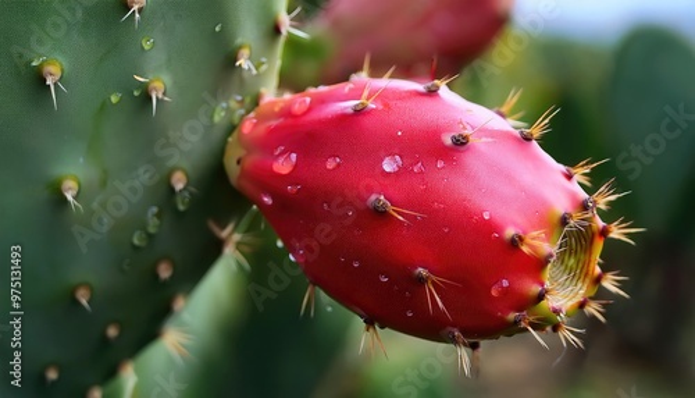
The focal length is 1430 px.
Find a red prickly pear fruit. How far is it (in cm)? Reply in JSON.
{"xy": [426, 210], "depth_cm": 25.0}
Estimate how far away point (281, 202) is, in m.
0.27
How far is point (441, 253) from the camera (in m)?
0.25
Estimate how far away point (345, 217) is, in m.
0.26
